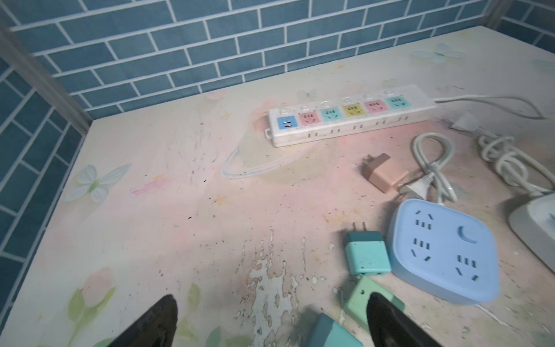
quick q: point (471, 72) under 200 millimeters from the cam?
nope

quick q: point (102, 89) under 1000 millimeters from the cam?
yep

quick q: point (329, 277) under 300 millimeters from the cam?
yep

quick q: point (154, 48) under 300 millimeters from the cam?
nope

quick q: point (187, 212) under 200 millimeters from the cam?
nope

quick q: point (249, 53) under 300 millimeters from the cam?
nope

